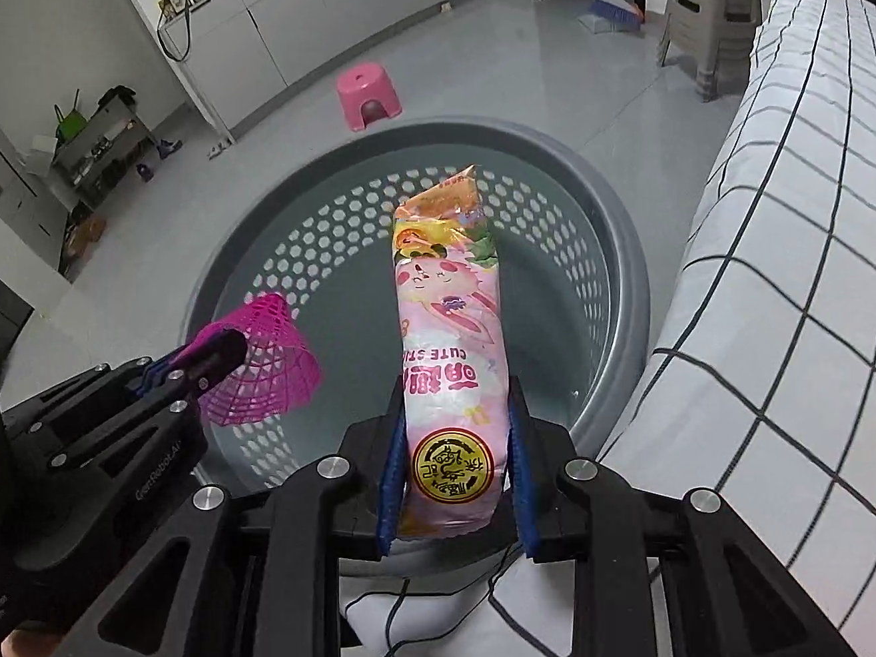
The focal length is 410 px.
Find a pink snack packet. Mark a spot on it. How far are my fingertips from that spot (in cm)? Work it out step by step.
Where the fingertips would meet: at (462, 411), depth ≈ 12.9 cm
Pink snack packet: at (446, 268), depth ≈ 13.0 cm
Ahead = object depth - fingertip depth = 13.0 - 12.9 = 0.1 cm
Right of the fingertips ≈ -0.5 cm
Down from the fingertips ≈ -4.6 cm
Distance = √(ahead² + right² + down²) = √(0.1² + (-0.5)² + (-4.6)²) = 4.6 cm
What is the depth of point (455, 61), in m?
1.82
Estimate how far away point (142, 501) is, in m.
0.07
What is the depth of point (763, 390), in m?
0.10
